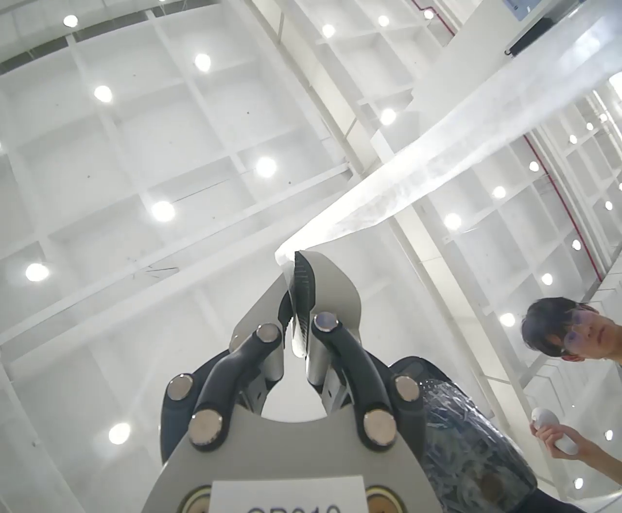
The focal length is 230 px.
Camera distance of the surface at (312,359), in cm? Round it. Reply in plain English.
Answer:
Roughly 9 centimeters from the viewpoint.
Find the distance between the surface at (355,357) and the camera. Answer in cm. Round it. Reply in plain English.
Answer:
The depth is 8 centimeters.
How far away from the viewer does the surface at (414,440) sit, in cm? Round it. Reply in plain English.
Answer:
The camera is 6 centimeters from the surface at (414,440).
How far is the surface at (209,402) from me, looking through this camera, in cm? Round it. Reply in plain English.
Answer:
Somewhere near 6 centimeters.
